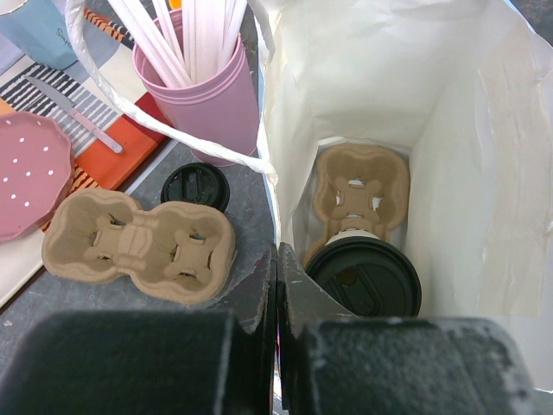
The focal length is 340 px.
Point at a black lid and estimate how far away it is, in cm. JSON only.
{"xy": [199, 183], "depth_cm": 43.2}
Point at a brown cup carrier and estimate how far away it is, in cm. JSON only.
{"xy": [174, 248], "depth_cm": 40.0}
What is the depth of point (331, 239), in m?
0.34
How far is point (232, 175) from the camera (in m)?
0.45
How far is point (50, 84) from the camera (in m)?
0.52
